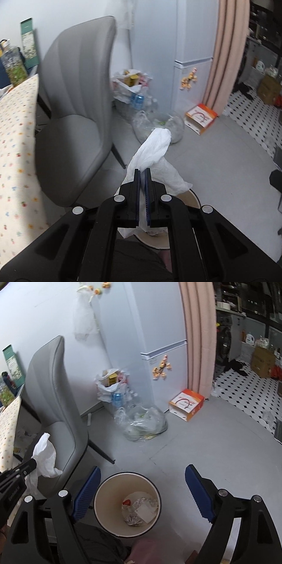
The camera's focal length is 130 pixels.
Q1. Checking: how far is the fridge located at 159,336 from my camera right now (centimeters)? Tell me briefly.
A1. 70.6 centimeters, roughly.

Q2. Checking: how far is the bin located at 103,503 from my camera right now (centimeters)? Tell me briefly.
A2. 44.7 centimeters, roughly.

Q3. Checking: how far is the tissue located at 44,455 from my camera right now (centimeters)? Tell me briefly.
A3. 17.4 centimeters, roughly.

